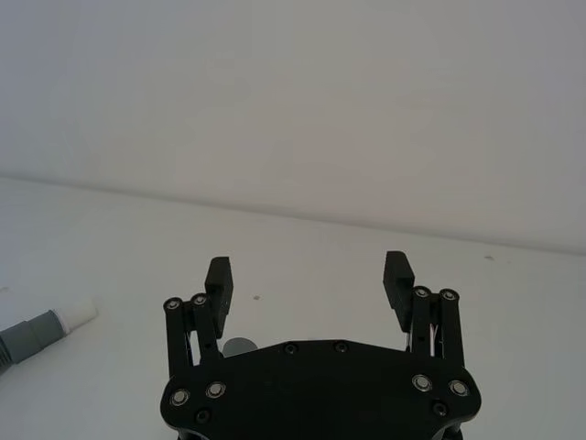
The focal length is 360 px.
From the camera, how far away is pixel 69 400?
0.855ft

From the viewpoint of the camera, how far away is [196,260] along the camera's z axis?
0.398 m

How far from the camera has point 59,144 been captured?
0.518 meters

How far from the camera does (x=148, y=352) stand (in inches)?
11.71

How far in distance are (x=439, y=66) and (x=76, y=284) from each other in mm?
426

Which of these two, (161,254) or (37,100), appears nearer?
(161,254)

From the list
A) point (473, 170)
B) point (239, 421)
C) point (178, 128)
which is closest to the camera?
point (239, 421)

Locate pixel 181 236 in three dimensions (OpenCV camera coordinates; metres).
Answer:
(-0.136, 0.021, 0.433)

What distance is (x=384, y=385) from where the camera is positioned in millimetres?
104

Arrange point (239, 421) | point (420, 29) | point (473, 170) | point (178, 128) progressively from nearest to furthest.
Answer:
point (239, 421), point (420, 29), point (473, 170), point (178, 128)

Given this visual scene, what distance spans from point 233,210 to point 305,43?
22.5cm

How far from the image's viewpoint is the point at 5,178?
1.801 ft

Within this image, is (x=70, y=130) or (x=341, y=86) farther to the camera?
(x=70, y=130)

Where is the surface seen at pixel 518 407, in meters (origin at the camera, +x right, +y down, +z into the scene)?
(0.168, 0.141, 0.268)

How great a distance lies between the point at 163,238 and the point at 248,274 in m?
0.124

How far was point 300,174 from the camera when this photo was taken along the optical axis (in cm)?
45.9

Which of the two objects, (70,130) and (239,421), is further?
(70,130)

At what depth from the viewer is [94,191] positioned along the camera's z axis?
529 mm

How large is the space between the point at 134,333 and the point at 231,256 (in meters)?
0.129

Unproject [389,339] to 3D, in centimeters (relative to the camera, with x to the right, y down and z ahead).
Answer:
(8.4, 10.6, 31.7)

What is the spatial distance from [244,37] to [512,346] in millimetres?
405

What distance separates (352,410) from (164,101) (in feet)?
1.466

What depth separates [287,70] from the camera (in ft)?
1.307
